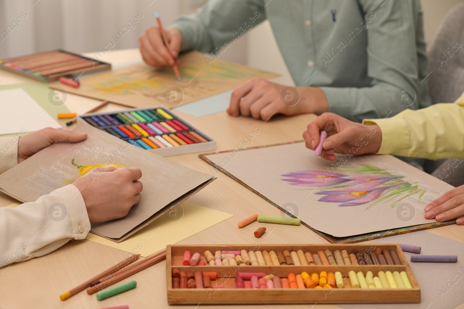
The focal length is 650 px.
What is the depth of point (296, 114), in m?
1.558
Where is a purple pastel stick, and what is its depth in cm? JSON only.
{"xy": [435, 258], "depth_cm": 96.4}
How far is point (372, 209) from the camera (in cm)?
108.9
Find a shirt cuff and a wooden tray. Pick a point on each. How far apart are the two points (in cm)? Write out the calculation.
Shirt cuff: pixel (75, 210), depth ≈ 99.3 cm
Wooden tray: pixel (283, 271), depth ≈ 92.1 cm
Offset across the image ≈ 32.4 cm
Depth offset = 99.3 − 92.1 = 7.2 cm
Distance = √(offset across the image² + depth offset²) = √(32.4² + 7.2²) = 33.2 cm
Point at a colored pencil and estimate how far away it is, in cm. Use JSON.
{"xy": [98, 276], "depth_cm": 90.7}
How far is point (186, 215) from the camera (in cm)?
106.8
